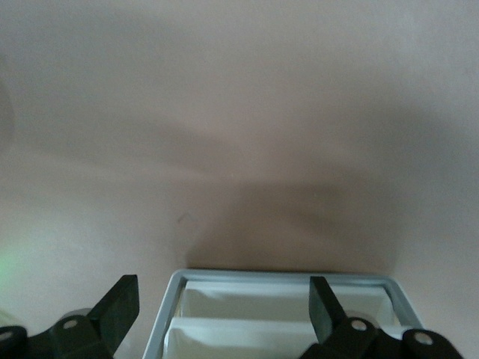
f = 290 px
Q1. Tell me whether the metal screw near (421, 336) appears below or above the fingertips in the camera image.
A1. below

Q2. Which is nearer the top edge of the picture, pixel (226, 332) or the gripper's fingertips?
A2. the gripper's fingertips

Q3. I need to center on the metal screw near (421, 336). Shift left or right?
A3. right

